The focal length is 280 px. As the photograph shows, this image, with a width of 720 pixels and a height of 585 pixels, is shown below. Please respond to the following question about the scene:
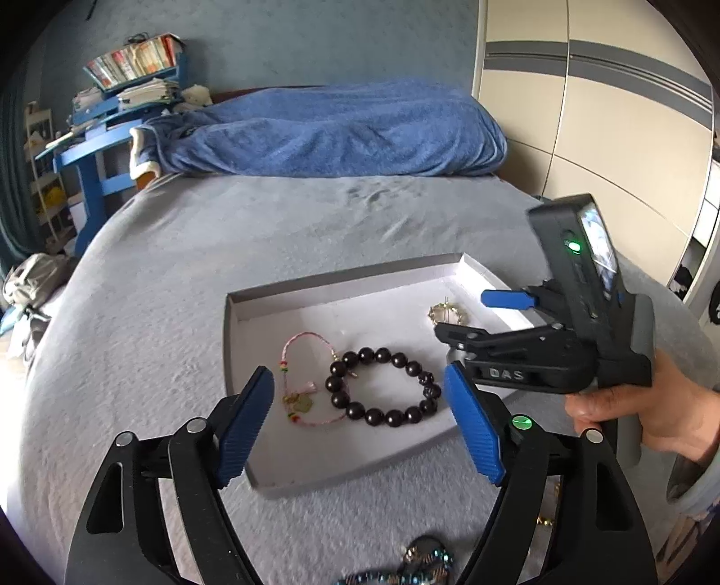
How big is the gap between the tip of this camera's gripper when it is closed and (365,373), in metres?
0.108

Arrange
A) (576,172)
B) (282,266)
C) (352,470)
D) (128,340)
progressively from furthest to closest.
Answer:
1. (576,172)
2. (282,266)
3. (128,340)
4. (352,470)

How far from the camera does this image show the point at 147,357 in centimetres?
21.6

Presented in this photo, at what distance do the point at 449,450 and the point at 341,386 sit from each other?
0.326ft

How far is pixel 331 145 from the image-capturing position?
806 millimetres

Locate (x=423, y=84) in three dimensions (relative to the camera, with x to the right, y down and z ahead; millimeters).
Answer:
(285, -963, 962)

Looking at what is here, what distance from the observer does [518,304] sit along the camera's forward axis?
0.743 ft

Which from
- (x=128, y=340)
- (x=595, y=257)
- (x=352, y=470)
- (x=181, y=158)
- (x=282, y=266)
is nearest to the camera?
(x=595, y=257)

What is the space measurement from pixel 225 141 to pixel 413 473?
0.971 metres

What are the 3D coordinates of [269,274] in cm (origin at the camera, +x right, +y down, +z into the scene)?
(-11.9, -3.0, 35.1)

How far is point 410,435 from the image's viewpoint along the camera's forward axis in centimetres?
18.8

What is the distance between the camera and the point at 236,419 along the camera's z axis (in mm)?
78

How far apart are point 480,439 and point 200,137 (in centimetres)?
102.0

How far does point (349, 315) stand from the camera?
291 mm

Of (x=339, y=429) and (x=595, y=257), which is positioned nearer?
(x=595, y=257)

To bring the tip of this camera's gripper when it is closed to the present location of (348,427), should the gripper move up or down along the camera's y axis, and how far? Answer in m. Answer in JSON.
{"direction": "down", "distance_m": 0.063}

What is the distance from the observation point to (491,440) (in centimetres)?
6.9

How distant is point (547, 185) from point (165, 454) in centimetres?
175.3

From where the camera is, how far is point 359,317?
0.949 ft

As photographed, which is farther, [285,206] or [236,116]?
[236,116]

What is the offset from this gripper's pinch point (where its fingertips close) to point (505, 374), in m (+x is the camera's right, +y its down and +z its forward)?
(0.086, 0.011, 0.014)

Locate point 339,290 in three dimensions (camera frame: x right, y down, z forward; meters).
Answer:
(-0.022, -0.008, 0.300)

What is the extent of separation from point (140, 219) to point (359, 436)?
595mm

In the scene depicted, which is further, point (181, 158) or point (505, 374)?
point (181, 158)

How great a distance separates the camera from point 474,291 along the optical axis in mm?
334

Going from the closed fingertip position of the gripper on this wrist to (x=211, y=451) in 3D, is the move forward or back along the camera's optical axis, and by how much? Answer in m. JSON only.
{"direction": "back", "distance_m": 0.065}

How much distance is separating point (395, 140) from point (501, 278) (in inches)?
28.52
